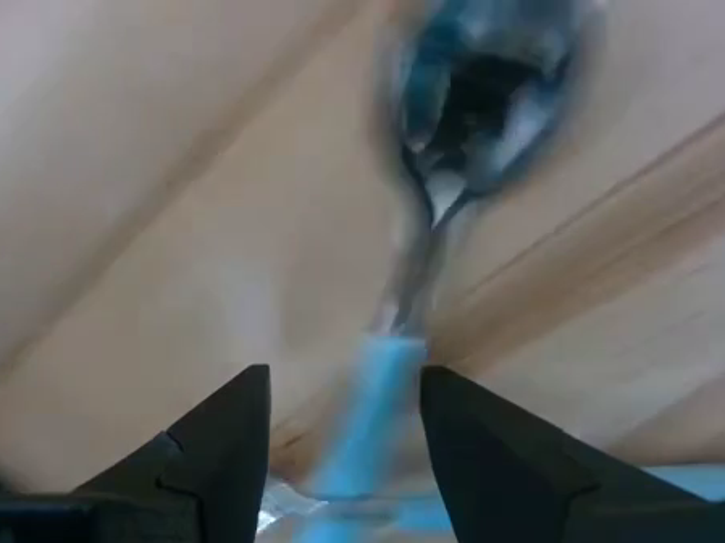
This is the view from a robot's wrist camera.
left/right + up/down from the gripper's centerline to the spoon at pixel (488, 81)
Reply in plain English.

You point straight at the spoon at pixel (488, 81) after moving 21 millimeters to the right and 59 millimeters up.

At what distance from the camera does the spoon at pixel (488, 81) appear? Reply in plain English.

The camera depth at the spoon at pixel (488, 81) is 85 millimeters.

